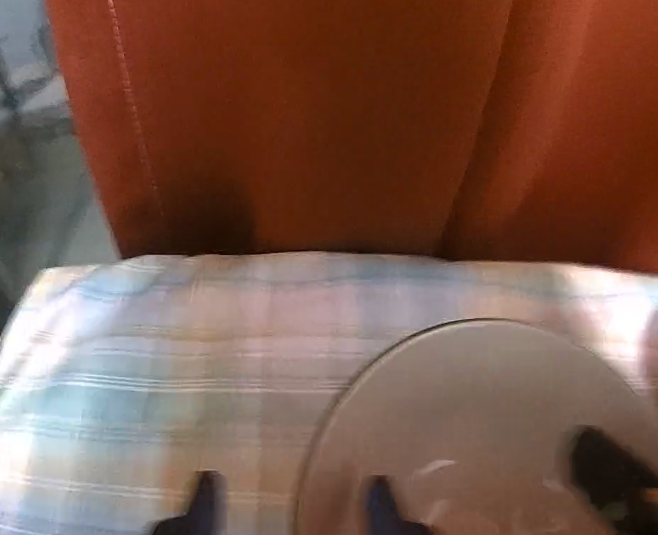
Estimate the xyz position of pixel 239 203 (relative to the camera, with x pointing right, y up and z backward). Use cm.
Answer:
(-4.7, 3.6, -23.3)

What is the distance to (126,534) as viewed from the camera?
0.439ft

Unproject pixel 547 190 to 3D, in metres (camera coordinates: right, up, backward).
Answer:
(0.124, 0.050, -0.228)

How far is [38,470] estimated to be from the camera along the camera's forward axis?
0.15 metres

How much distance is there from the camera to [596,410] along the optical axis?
123 mm

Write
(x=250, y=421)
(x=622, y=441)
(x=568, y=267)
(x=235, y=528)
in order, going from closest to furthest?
(x=622, y=441), (x=235, y=528), (x=250, y=421), (x=568, y=267)

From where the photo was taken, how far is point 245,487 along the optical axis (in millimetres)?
153

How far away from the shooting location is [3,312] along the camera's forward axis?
1025mm

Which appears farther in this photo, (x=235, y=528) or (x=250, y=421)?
(x=250, y=421)

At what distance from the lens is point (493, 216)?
241 mm

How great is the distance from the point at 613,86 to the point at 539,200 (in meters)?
0.09

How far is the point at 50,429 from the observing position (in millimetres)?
161

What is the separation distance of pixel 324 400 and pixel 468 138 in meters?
0.14

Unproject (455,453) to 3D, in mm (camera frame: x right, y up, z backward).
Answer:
(45, -61, -135)

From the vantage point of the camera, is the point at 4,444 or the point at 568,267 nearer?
the point at 4,444

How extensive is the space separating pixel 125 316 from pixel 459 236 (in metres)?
0.19

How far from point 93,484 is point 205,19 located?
20.3 centimetres

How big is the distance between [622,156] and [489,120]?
95mm

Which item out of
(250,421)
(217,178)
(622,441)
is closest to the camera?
(622,441)

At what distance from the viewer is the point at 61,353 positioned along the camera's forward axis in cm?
18.9

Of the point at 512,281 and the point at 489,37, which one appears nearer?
the point at 489,37

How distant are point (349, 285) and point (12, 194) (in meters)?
1.67

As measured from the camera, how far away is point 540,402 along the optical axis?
13.2cm
